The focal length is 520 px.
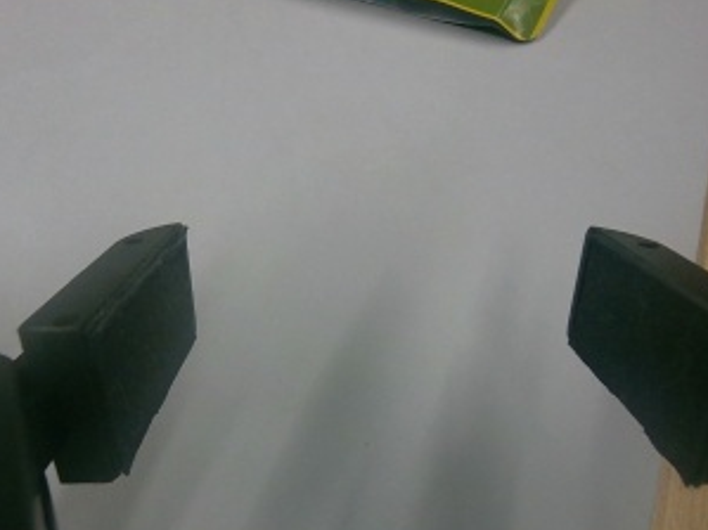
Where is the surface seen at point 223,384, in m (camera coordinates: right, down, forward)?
(-0.034, 0.032, 0.135)

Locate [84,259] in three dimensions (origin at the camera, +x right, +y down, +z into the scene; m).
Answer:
(-0.084, -0.002, 0.158)

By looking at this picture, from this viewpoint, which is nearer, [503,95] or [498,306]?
[498,306]

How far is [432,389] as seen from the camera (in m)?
0.13

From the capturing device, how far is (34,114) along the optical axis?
194 mm

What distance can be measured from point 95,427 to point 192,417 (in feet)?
0.20

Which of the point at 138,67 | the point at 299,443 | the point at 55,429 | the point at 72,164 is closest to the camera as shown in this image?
the point at 55,429

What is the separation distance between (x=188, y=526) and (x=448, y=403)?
6.9 cm

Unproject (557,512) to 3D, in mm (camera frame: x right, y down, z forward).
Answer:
(46, 56, 116)

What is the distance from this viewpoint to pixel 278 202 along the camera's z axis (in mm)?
166

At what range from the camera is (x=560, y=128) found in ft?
0.58

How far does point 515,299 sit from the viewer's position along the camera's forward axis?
14.5 cm

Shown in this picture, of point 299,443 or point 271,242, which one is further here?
point 271,242

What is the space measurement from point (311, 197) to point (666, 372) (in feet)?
0.37

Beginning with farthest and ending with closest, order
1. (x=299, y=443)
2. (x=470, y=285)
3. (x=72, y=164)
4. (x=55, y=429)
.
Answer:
1. (x=72, y=164)
2. (x=470, y=285)
3. (x=299, y=443)
4. (x=55, y=429)

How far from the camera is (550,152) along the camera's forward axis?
172mm

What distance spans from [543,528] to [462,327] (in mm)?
51

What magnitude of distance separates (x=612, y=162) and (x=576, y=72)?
0.148 ft

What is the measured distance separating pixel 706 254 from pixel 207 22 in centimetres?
20.5

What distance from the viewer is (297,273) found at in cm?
15.2

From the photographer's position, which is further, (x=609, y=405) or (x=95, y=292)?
(x=609, y=405)

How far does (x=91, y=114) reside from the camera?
192 millimetres

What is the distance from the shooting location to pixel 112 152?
0.595ft
